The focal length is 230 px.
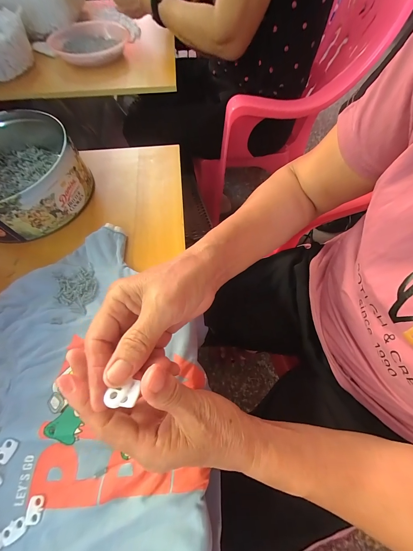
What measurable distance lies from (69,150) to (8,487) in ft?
1.257

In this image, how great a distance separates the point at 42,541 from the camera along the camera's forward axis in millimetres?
193

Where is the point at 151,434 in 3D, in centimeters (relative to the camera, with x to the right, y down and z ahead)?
(-4.0, 11.5, 17.0)

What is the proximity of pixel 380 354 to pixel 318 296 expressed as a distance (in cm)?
14.1

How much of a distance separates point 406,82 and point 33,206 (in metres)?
0.394

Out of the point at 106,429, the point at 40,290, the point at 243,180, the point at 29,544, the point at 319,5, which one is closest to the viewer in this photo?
the point at 106,429

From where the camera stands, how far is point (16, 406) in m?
0.238

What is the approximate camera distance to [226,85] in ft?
2.111

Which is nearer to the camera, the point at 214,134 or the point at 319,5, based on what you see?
the point at 319,5

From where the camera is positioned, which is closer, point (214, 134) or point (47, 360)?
point (47, 360)

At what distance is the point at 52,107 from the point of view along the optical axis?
65.3cm

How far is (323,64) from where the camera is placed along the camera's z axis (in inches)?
26.81

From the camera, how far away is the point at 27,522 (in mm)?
198

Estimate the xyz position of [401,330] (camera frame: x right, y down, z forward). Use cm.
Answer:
(17.3, 4.9, 20.8)

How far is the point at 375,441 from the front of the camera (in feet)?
0.765

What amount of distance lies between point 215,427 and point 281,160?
2.787ft

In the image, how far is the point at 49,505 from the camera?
20.3cm

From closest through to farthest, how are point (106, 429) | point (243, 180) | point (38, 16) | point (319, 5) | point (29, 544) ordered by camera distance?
point (106, 429)
point (29, 544)
point (319, 5)
point (38, 16)
point (243, 180)

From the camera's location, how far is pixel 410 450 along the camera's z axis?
22.7cm

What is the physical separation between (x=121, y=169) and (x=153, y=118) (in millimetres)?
348

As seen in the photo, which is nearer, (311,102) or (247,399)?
(311,102)

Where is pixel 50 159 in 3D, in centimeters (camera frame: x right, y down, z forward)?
(-27.0, -20.2, 40.6)

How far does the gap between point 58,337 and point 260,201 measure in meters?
0.288
